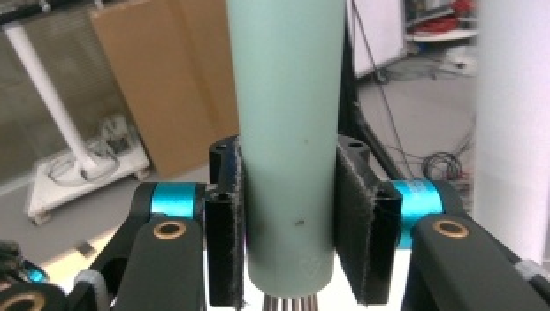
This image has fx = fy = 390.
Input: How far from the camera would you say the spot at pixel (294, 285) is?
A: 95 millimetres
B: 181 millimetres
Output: A
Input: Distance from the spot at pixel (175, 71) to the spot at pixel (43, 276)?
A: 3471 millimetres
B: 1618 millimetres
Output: B
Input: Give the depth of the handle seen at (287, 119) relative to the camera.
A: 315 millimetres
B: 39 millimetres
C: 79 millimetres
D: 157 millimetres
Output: C
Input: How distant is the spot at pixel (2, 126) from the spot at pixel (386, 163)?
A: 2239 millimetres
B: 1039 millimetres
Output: A
